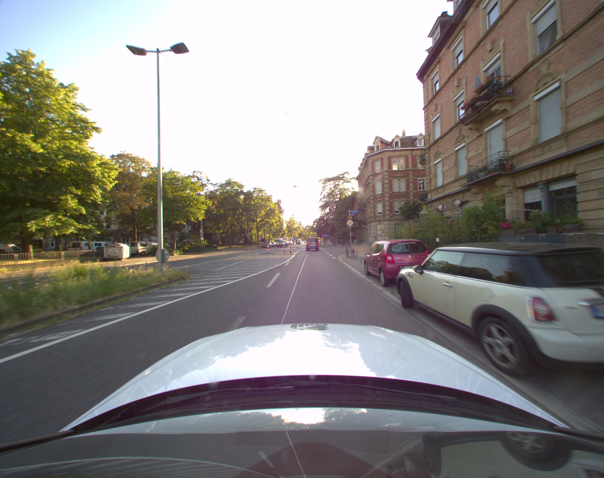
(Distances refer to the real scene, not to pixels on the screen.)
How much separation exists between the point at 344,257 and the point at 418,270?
14031mm

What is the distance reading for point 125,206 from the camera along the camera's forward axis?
3755cm

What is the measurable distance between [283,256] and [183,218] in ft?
54.2

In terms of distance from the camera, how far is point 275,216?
180ft

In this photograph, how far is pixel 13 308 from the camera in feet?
13.7

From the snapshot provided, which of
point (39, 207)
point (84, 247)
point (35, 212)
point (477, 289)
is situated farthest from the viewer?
point (84, 247)

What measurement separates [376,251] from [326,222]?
58.1 meters

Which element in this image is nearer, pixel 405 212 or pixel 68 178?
pixel 68 178

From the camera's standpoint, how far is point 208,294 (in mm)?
6325

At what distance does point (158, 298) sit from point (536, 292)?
23.8 ft

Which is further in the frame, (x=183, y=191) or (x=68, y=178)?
(x=183, y=191)

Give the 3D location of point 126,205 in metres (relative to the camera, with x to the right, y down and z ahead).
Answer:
(-29.94, -5.38, 37.74)

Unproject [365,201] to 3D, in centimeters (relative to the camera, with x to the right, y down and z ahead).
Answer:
(1198, -720, 4606)

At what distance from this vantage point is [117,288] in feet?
19.5

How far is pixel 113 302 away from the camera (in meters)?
5.47

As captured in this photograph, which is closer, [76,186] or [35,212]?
[35,212]

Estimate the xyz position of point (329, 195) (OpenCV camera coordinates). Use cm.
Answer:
(586, -1075, 5797)

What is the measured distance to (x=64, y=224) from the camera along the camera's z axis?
1742 cm

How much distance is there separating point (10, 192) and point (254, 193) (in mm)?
39312

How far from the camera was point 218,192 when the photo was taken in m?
50.3

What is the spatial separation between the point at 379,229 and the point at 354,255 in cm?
2222

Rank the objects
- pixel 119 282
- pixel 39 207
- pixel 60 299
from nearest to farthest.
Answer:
pixel 60 299 → pixel 119 282 → pixel 39 207

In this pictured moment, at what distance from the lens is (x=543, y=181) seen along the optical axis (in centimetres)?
1002
